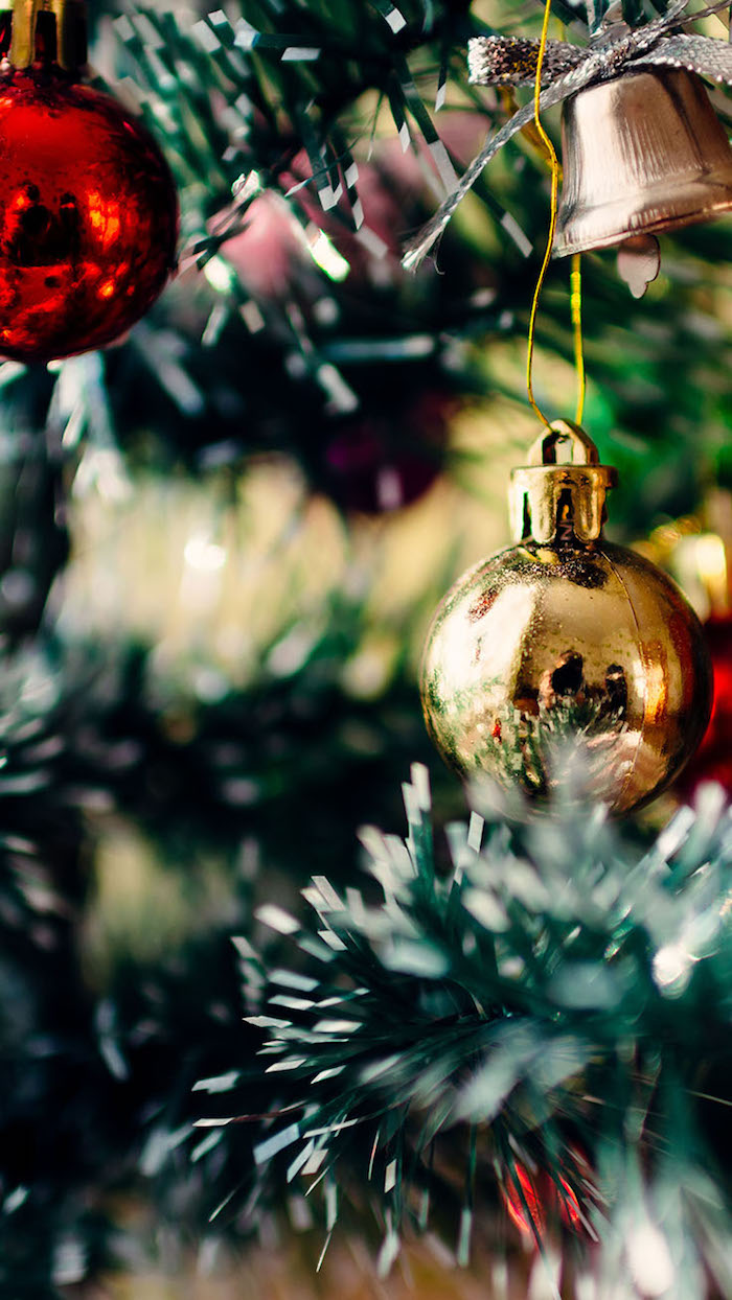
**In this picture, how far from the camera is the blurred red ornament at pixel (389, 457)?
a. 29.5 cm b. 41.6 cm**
a

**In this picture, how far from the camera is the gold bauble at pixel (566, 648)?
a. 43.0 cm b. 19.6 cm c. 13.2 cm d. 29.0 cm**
b

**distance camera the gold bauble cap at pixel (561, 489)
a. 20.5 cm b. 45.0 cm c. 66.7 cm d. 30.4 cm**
a

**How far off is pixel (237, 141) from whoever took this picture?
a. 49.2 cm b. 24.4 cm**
b

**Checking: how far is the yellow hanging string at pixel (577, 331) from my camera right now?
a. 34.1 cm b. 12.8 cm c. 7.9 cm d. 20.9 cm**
d

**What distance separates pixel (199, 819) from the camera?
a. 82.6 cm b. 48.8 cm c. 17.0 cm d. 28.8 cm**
d

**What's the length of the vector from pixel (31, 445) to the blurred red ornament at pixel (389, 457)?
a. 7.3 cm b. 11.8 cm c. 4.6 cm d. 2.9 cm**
a

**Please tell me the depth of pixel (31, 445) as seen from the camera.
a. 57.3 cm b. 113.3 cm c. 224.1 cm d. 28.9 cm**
d

